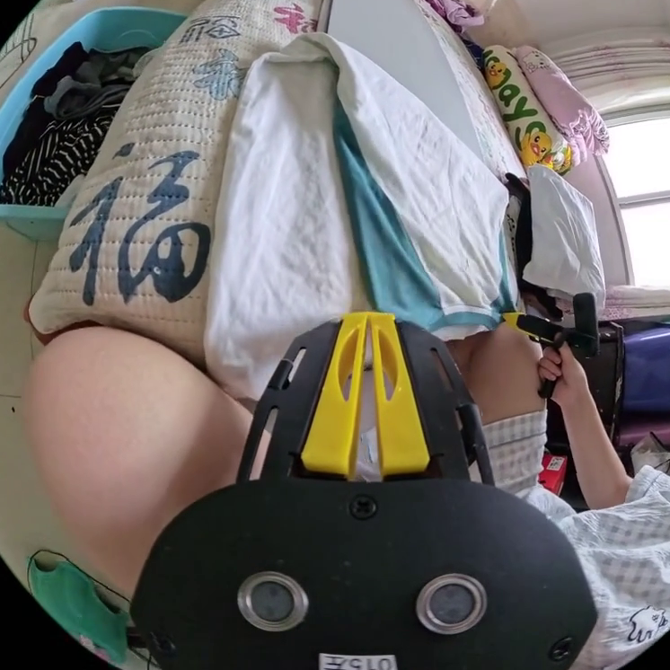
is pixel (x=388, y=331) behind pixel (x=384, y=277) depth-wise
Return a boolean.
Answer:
false
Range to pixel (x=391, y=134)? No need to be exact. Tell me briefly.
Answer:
Estimated at 0.21m.
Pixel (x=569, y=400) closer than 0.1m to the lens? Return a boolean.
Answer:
false
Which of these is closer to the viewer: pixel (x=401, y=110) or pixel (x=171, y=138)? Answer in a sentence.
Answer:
It looks like pixel (x=171, y=138) is nearer.
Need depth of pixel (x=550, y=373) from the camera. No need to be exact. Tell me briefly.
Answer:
About 0.33m.
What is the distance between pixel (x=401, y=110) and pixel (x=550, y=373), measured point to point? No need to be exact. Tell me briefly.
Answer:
Estimated: 0.47m.
